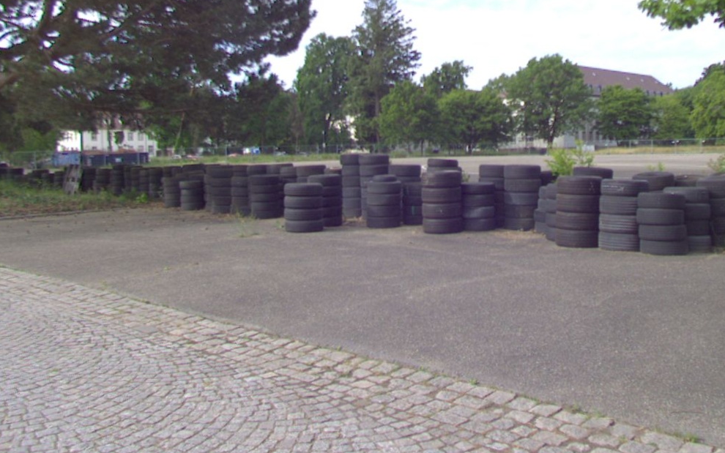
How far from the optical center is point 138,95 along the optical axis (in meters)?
25.5

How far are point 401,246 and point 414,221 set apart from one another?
2.70 meters

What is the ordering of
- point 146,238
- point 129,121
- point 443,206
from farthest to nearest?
point 129,121 → point 146,238 → point 443,206

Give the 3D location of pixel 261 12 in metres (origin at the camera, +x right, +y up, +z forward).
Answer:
(-2.88, 6.00, 20.96)

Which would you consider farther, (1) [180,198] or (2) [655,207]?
(1) [180,198]

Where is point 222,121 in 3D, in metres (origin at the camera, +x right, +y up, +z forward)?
(-4.20, 3.12, 22.39)

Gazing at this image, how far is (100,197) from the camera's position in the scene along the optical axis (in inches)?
941

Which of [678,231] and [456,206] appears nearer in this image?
[678,231]

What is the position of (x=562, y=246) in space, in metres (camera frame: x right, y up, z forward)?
(2.94, -0.29, 10.54)

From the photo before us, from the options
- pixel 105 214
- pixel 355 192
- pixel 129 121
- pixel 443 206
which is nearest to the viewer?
pixel 443 206

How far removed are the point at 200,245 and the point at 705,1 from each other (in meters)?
8.73

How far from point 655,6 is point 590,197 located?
5014 millimetres

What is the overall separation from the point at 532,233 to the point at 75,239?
8.14m

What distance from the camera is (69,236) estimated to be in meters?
14.3

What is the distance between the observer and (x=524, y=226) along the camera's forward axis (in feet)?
40.5

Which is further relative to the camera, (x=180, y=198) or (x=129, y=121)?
(x=129, y=121)

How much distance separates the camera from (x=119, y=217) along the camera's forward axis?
724 inches

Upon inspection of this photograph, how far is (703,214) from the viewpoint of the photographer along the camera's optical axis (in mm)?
9512

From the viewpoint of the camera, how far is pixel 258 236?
12603 millimetres

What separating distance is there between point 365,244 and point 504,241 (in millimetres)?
2144

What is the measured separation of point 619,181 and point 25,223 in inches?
537

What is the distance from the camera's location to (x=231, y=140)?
22947 millimetres

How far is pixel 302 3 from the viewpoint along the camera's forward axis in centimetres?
2082
